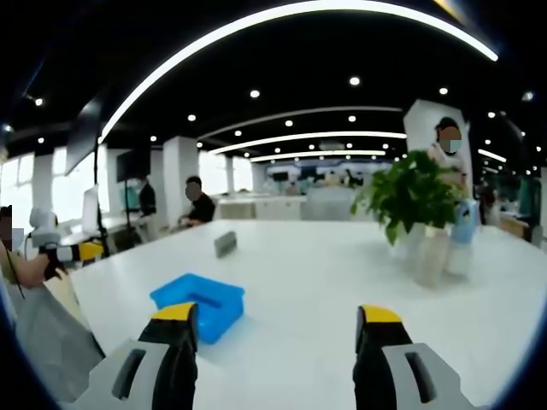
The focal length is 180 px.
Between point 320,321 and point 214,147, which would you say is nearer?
point 320,321

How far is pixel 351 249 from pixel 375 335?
56.5 centimetres

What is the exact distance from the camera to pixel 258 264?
55.1cm

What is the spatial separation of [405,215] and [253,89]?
3036 mm

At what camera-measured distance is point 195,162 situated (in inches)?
152.45

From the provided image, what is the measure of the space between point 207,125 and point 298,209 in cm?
286.2

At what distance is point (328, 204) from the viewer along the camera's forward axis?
1627 millimetres

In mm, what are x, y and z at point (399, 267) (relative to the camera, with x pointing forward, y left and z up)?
(427, -362, -143)

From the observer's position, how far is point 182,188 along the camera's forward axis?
355.1cm

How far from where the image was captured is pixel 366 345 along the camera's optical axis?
84 mm

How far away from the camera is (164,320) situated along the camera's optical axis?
10.1 centimetres

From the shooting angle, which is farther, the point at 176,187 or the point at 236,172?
the point at 236,172

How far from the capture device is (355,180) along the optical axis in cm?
452.3

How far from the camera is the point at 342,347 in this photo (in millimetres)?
212

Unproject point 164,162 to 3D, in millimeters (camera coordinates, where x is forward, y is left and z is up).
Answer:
(3487, 2582, 1302)

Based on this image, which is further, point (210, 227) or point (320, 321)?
point (210, 227)

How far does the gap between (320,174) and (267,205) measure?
2523 millimetres

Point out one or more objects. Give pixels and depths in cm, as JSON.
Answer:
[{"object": "potted plant", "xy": [409, 196], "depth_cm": 37.2}]
